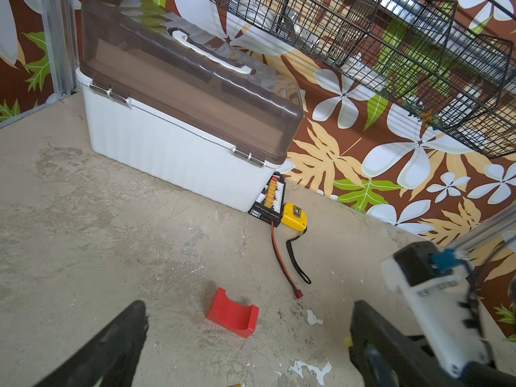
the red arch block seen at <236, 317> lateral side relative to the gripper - left
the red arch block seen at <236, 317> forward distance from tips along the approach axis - 126 mm
